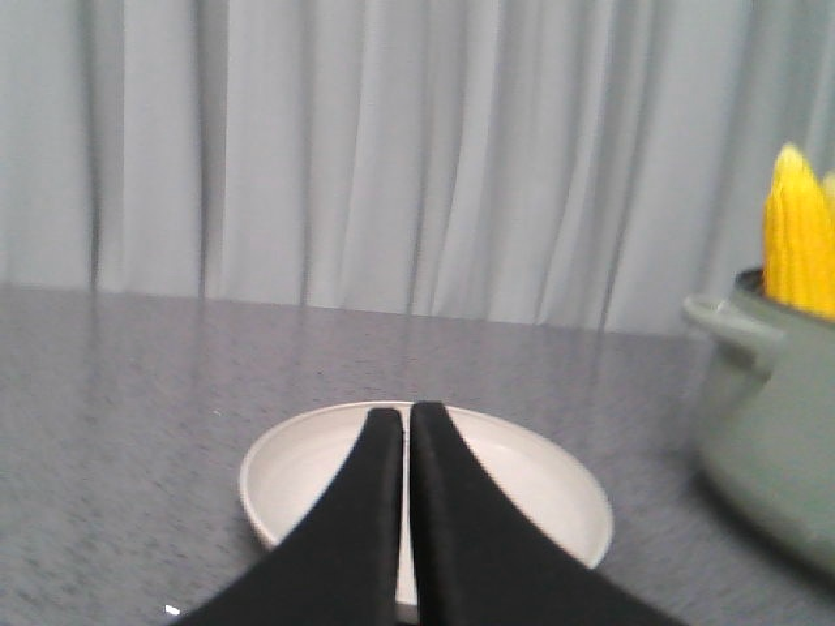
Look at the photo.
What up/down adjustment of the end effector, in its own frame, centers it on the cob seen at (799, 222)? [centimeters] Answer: 4.0 centimeters down
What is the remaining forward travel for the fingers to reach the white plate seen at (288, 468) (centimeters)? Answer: 20.9 centimeters
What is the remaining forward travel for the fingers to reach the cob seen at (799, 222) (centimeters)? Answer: 28.7 centimeters
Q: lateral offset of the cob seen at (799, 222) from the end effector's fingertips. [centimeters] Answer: 25.2 centimeters to the right
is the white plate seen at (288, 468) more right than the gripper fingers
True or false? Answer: false
